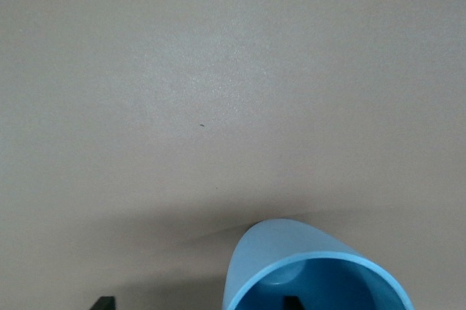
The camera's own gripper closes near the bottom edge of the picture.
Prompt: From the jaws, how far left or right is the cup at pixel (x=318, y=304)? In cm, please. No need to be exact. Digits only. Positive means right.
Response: 7

